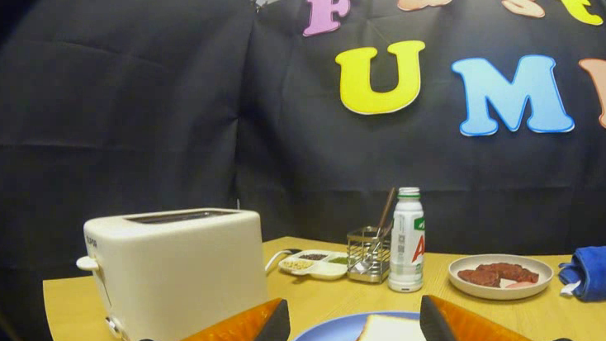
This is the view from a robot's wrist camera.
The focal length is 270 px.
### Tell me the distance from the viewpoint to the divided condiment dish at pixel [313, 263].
55.4 cm.

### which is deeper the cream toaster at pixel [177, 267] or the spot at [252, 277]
The spot at [252, 277].

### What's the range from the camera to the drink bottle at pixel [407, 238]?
40.5 cm.

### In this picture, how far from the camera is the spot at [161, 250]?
21.2 cm.

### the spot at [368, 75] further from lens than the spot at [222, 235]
Yep.

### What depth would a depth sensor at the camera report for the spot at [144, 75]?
78.6 cm.

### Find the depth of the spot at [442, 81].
71.2 cm.

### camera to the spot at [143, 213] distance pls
79.1 cm.

